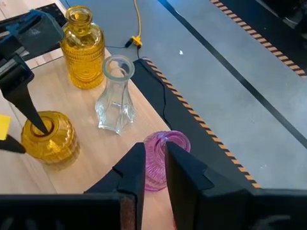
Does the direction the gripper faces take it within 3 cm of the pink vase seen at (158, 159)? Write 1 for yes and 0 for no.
0
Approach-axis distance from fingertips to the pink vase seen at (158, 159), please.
0.09 m
